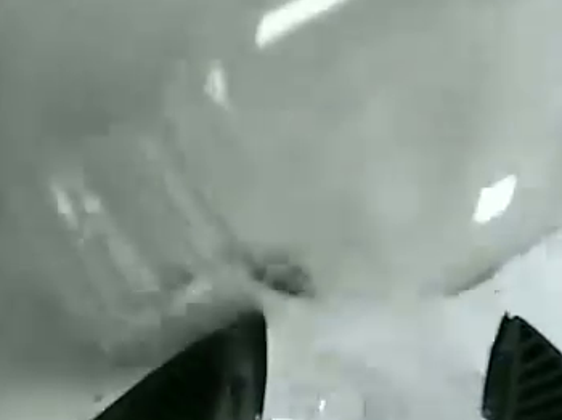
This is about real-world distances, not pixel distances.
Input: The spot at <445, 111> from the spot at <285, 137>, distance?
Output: A straight line from the spot at <445, 111> to the spot at <285, 137> would be 36 millimetres long.
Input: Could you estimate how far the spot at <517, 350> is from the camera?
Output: The camera depth at the spot at <517, 350> is 122 millimetres.
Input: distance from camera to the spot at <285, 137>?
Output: The spot at <285, 137> lies at roughly 127 millimetres from the camera.
